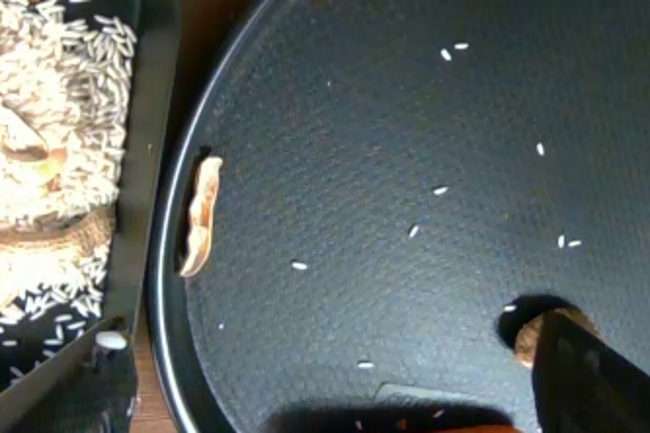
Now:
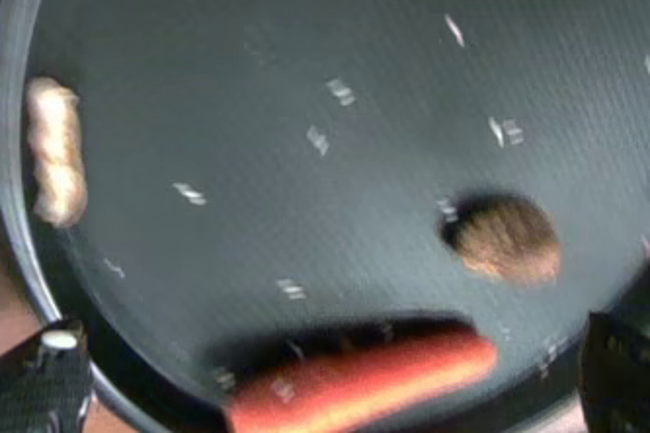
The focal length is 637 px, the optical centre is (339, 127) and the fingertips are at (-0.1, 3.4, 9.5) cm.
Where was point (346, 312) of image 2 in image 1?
[406, 393]
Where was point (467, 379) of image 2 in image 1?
out of view
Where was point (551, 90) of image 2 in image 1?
[610, 216]
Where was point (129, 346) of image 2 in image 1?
[214, 398]
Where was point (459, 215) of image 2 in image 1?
[518, 314]
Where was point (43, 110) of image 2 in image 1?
[199, 174]
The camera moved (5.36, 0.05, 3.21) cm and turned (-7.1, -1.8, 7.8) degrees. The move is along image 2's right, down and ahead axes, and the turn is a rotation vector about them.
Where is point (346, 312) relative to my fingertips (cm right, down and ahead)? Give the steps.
Same point in image 1: (406, 393)
Lens distortion: small
Corrected for the turn = (406, 393) rotated by (7.1, 1.8, -7.8) degrees = (452, 293)
Shift in x = 452 - 346 = 106 px
Pixels from centre = 452 - 339 = 113 px
Depth = (focal length × move right - pixels from centre × move ahead) / shift = (637 × 5.36 - 113 × 3.21) / 106 = (3414.32 - 362.73) / 106 = 3051.59 / 106 = 28.8 cm
Right of the camera = (x - centre x) × depth / focal length = (346 - 339) × 28.8 / 637 = 0.3 cm
Down from the camera = (y - centre y) × depth / focal length = (312 - 127) × 28.8 / 637 = 8.4 cm
Offset = (right, down, depth) - fingertips = (0.3, 8.4, 28.8) - (-0.1, 3.4, 9.5) = (0.4, 5.0, 19.3) cm
Between the fingers? no
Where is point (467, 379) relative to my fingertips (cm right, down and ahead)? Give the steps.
Same point in image 1: out of view, so can't triangulate
Depth by eye ≈ 30.7 cm
Right of the camera ≈ 6.2 cm
Down from the camera ≈ 12.3 cm
Offset = (right, down, depth) - fingertips = (6.2, 12.3, 30.7) - (-0.1, 3.4, 9.5) = (6.3, 8.9, 21.2) cm
Between the fingers? no
